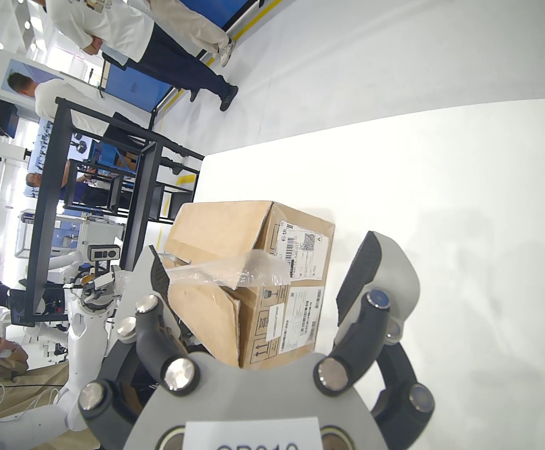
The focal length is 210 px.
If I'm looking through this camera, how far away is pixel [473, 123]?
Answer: 9.5 inches or so.
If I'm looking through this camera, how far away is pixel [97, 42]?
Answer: 45.0 inches or so.
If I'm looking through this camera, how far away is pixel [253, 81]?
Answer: 59.3 inches or so.
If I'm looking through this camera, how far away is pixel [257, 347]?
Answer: 10.4 inches or so.
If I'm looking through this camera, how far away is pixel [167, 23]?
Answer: 59.9 inches or so.
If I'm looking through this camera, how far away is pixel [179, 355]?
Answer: 2.5 inches or so.
